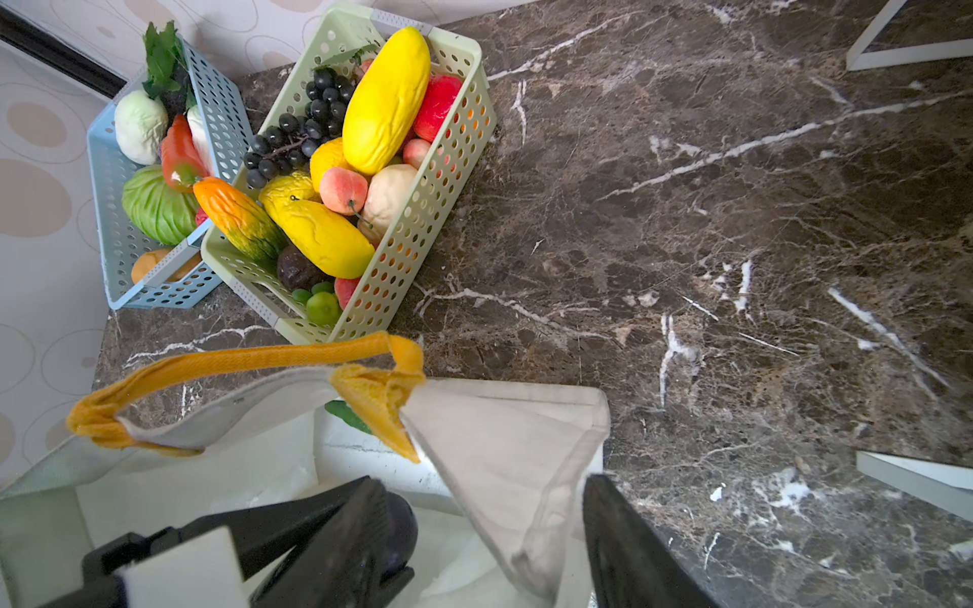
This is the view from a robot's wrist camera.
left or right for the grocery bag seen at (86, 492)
left
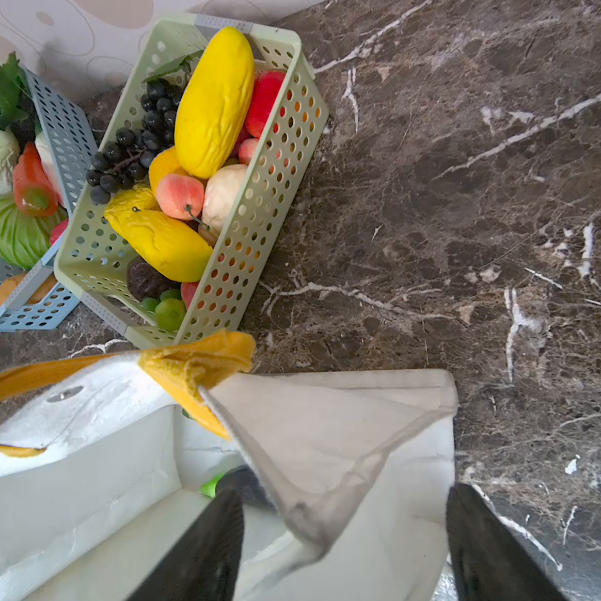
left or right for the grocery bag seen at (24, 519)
left
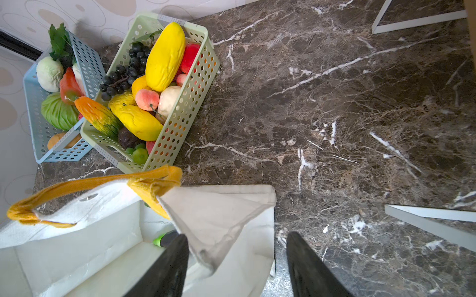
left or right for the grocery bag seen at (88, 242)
left
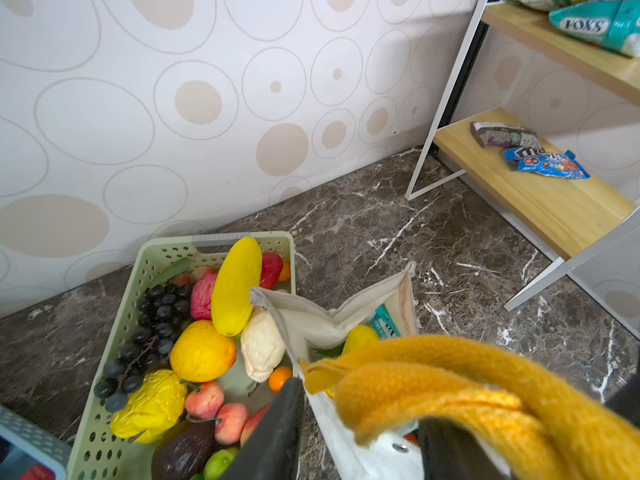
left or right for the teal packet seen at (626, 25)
right
